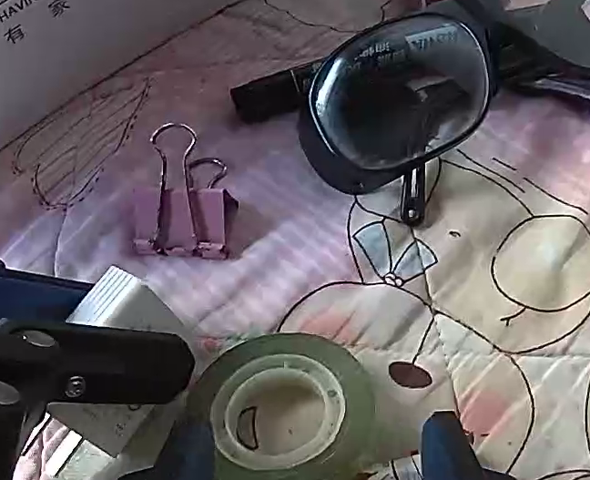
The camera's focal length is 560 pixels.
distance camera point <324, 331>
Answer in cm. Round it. around 15 cm
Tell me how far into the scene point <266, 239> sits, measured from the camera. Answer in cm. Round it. around 17 cm
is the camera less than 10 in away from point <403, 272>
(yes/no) yes
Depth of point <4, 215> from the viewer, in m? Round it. around 0.20 m
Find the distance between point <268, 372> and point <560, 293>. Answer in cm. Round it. around 9 cm
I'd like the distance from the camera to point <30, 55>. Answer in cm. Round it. around 20 cm
